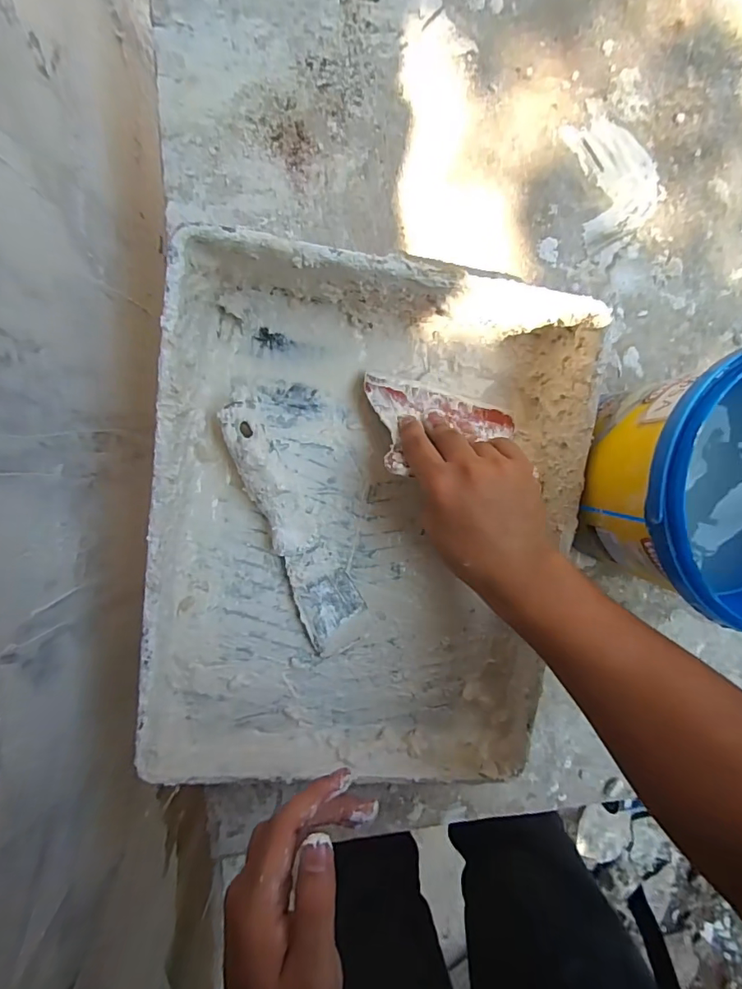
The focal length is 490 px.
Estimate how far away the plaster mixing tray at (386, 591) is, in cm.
35.7
